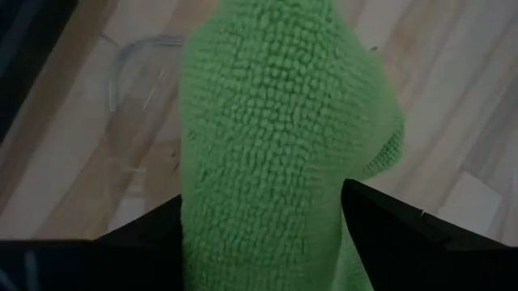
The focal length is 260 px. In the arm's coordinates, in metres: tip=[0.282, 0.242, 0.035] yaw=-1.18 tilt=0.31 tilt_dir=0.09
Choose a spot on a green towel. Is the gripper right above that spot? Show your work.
Green towel: pixel (292, 120)
Going straight down, the gripper lands at: (285, 193)
Error right in the picture ≈ -0.004 m
Error up in the picture ≈ 0.029 m
Picture right, in the arm's axes = (cos(yaw), sin(yaw)) = (cos(-1.18), sin(-1.18)) = (0.381, -0.925)
Picture up, in the arm's axes = (-sin(yaw), cos(yaw)) = (0.925, 0.381)
Move = error right · picture right + error up · picture up = -0.004 · (0.381, -0.925) + 0.029 · (0.925, 0.381) = (0.025, 0.015) m
Goal = tip + move = (0.282, 0.242) + (0.025, 0.015) = (0.307, 0.257) m
Length of the move = √(0.025² + 0.015²) = 0.029 m
Lined up (within 0.02 m)? 0.029 ≥ 0.02, so no
